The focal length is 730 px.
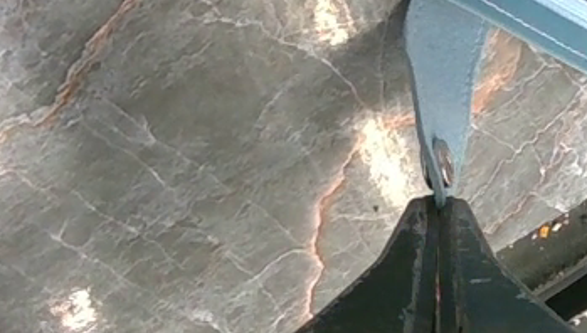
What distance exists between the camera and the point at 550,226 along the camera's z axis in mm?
205

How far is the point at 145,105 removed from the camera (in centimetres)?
15.8

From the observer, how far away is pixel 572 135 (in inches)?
7.53

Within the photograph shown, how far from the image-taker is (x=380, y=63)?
169 mm

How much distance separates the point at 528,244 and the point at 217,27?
0.106 m

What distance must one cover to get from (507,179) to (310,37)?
0.067 metres

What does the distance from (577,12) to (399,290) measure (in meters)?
0.105

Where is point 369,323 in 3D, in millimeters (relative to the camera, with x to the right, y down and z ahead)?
(9, 18, 86)

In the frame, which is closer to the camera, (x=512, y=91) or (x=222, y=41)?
(x=222, y=41)

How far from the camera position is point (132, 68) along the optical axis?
6.11 inches

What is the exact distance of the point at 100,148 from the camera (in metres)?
0.159

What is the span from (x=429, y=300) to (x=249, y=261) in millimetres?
86

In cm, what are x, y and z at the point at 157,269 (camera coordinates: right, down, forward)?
(-2.8, 2.2, 17.0)

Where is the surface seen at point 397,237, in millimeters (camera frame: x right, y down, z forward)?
(17, 12, 121)

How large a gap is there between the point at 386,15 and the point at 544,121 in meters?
0.055

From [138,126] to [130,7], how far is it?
0.080ft

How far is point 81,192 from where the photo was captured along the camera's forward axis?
0.526 ft

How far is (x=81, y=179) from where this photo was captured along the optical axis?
0.160 meters

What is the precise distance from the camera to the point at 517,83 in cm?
18.1
